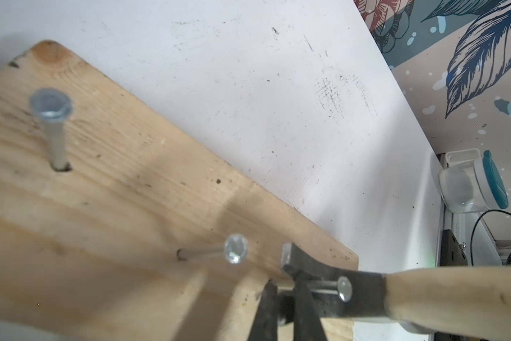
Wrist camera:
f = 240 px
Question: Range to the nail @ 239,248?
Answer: approx. 0.070 m

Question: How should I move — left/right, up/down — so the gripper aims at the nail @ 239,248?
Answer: 0.013 m to the left, then 0.034 m up

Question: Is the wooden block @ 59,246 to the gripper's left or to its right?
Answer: left

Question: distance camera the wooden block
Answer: approx. 0.075 m

